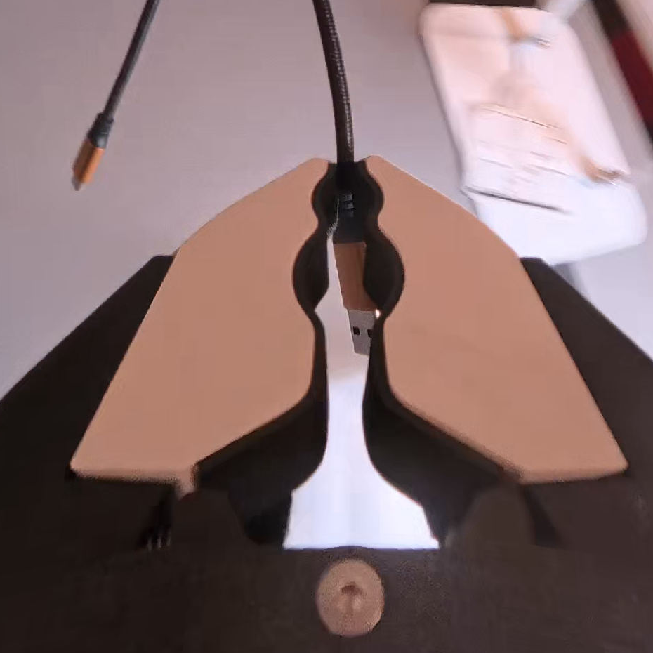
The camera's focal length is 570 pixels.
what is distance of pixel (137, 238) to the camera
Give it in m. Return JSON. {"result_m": 0.319}
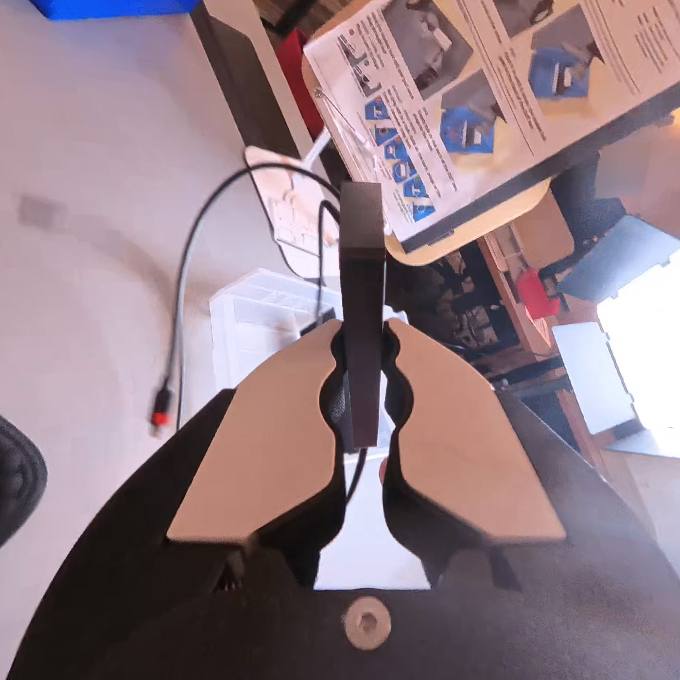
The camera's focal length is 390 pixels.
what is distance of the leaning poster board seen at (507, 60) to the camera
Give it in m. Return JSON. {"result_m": 0.477}
